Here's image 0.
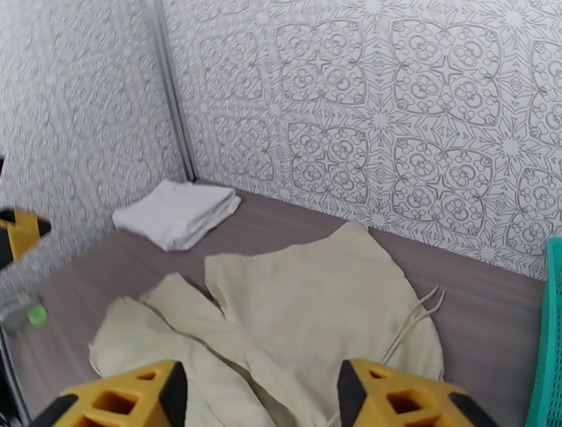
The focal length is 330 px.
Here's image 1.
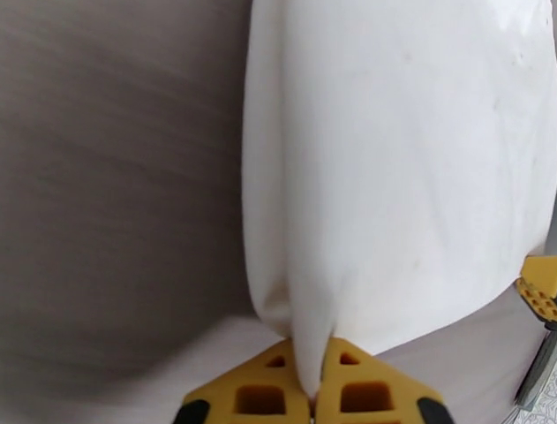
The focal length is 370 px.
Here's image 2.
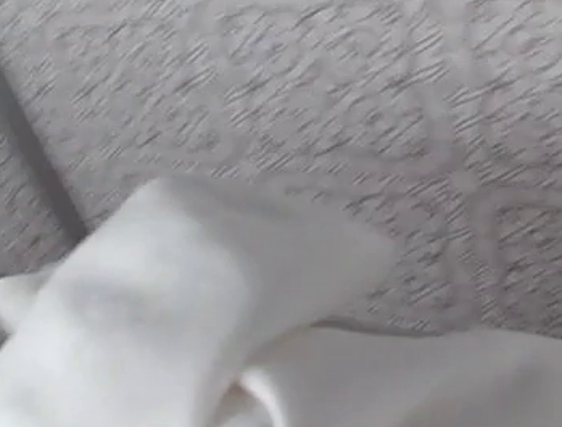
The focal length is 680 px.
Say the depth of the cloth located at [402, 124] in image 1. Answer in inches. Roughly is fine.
5in

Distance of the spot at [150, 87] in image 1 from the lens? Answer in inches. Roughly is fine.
3in

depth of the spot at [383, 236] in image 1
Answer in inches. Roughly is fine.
5in

